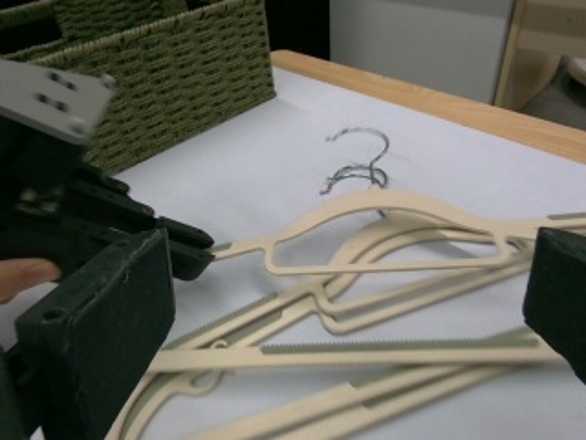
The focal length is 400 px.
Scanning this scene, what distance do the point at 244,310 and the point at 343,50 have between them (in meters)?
1.653

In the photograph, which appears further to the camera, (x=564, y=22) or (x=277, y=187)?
(x=564, y=22)

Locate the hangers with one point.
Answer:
(401, 264)

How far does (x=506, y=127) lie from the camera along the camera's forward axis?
421 millimetres

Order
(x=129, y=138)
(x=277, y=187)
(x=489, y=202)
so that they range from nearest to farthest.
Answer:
(x=489, y=202) < (x=277, y=187) < (x=129, y=138)

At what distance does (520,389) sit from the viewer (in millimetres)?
201

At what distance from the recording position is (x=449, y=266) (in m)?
0.255

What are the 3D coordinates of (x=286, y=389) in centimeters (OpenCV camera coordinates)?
(-0.3, 9.4, 21.9)

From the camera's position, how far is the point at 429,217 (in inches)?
11.29

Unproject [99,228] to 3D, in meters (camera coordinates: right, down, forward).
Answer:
(-0.102, 0.004, 0.215)

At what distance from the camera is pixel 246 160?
0.400 metres

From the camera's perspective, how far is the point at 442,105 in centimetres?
47.3

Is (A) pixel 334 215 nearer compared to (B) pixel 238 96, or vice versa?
(A) pixel 334 215

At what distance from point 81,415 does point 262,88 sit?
0.458 meters

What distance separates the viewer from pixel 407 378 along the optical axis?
0.697 ft

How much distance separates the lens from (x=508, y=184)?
322 millimetres

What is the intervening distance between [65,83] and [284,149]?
9.31 inches

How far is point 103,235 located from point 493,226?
0.250 metres
